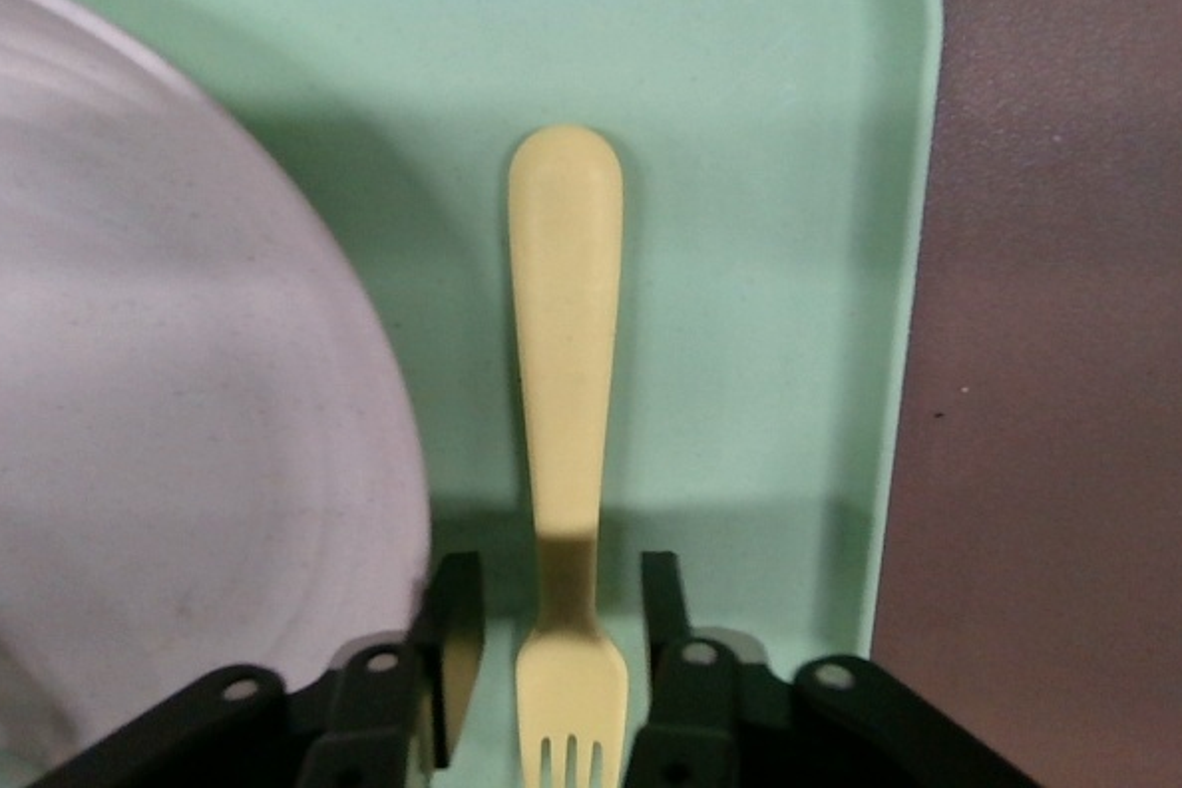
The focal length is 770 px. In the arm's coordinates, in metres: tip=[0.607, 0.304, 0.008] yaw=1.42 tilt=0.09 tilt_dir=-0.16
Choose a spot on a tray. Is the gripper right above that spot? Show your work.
Tray: at (394, 2)
Going straight down, the gripper lands at: (559, 593)
Gap right in the picture ≈ -0.026 m
Gap up in the picture ≈ 0.119 m
Picture right, in the arm's axes = (cos(yaw), sin(yaw)) = (cos(1.42), sin(1.42)) = (0.150, 0.989)
Picture up, in the arm's axes = (-sin(yaw), cos(yaw)) = (-0.989, 0.150)
Move = gap right * picture right + gap up * picture up = -0.026 * (0.150, 0.989) + 0.119 * (-0.989, 0.150) = (-0.122, -0.008) m
Goal = tip + move = (0.607, 0.304) + (-0.122, -0.008) = (0.485, 0.296) m
Length of the move = sqrt((-0.122)^2 + (-0.008)^2) = 0.122 m
Lined up (within 0.02 m)? 0.122 >= 0.02, so no
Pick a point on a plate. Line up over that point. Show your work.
Plate: at (196, 468)
Going straight down, the gripper lands at: (559, 593)
Gap right in the picture ≈ -0.073 m
Gap up in the picture ≈ 0.029 m
Picture right, in the arm's axes = (cos(yaw), sin(yaw)) = (cos(1.42), sin(1.42)) = (0.150, 0.989)
Picture up, in the arm's axes = (-sin(yaw), cos(yaw)) = (-0.989, 0.150)
Move = gap right * picture right + gap up * picture up = -0.073 * (0.150, 0.989) + 0.029 * (-0.989, 0.150) = (-0.040, -0.068) m
Goal = tip + move = (0.607, 0.304) + (-0.040, -0.068) = (0.567, 0.236) m
Length of the move = sqrt((-0.040)^2 + (-0.068)^2) = 0.079 m
Lined up before the move (within 0.02 m)? 0.079 >= 0.02, so no
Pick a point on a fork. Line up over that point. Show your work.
Fork: at (568, 176)
Going straight down, the gripper lands at: (559, 593)
Gap right in the picture ≈ 0.005 m
Gap up in the picture ≈ 0.088 m
Picture right, in the arm's axes = (cos(yaw), sin(yaw)) = (cos(1.42), sin(1.42)) = (0.150, 0.989)
Picture up, in the arm's axes = (-sin(yaw), cos(yaw)) = (-0.989, 0.150)
Move = gap right * picture right + gap up * picture up = 0.005 * (0.150, 0.989) + 0.088 * (-0.989, 0.150) = (-0.086, 0.018) m
Goal = tip + move = (0.607, 0.304) + (-0.086, 0.018) = (0.521, 0.322) m
Length of the move = sqrt((-0.086)^2 + 0.018^2) = 0.088 m
Lined up before the move (within 0.02 m)? 0.088 >= 0.02, so no
